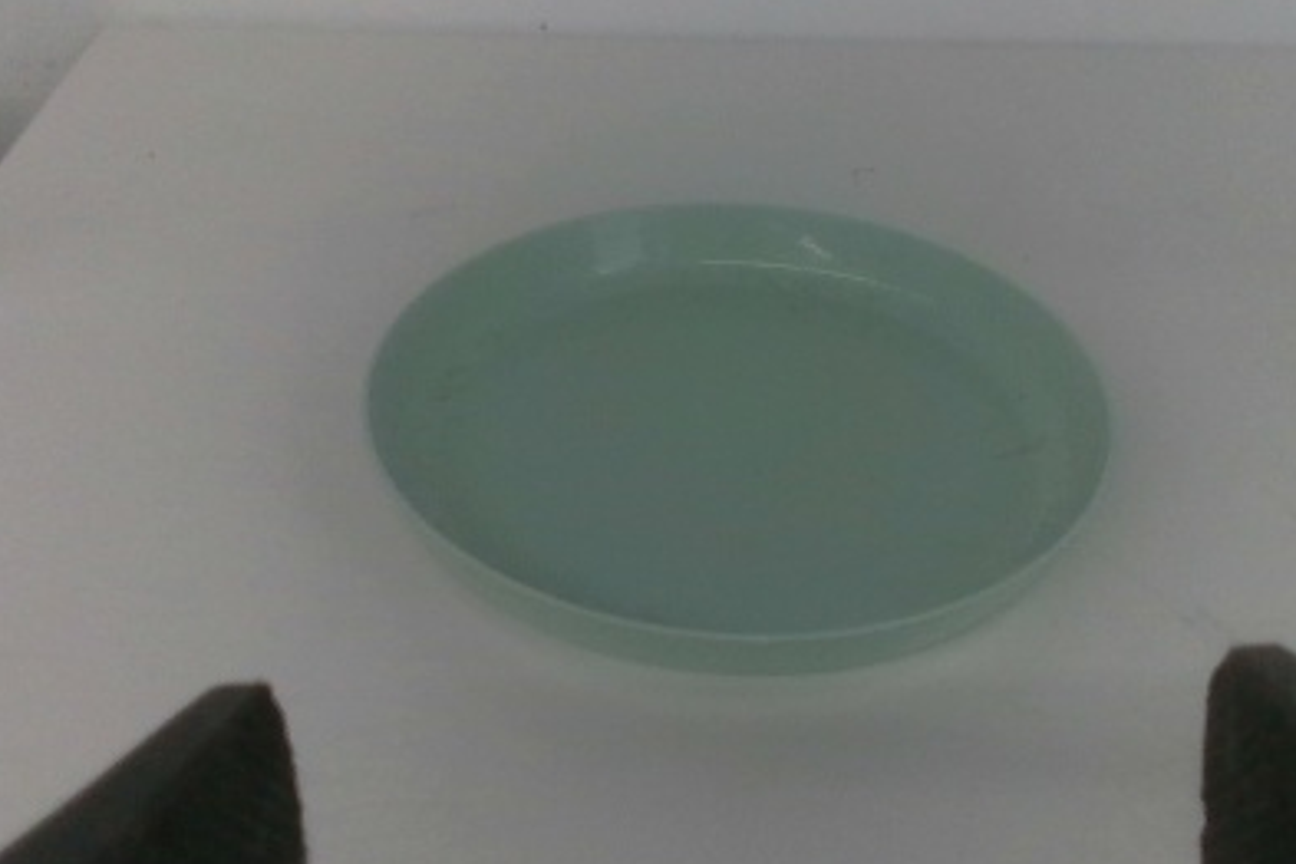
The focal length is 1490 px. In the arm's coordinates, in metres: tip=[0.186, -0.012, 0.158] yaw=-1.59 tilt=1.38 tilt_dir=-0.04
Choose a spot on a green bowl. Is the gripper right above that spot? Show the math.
Green bowl: pixel (740, 423)
Going straight down, the gripper lands: below the picture
Offset right in the picture ≈ 0.012 m
Offset up in the picture ≈ 0.233 m
Picture right, in the arm's axes = (cos(yaw), sin(yaw)) = (cos(-1.59), sin(-1.59)) = (-0.019, -1.000)
Picture up, in the arm's axes = (-sin(yaw), cos(yaw)) = (1.000, -0.019)
Move = offset right × picture right + offset up × picture up = 0.012 × (-0.019, -1.000) + 0.233 × (1.000, -0.019) = (0.233, -0.016) m
Target = tip + move = (0.186, -0.012) + (0.233, -0.016) = (0.419, -0.028) m
Distance to move = √(0.233² + (-0.016)²) = 0.234 m
Lined up (within 0.02 m)? 0.234 ≥ 0.02, so no
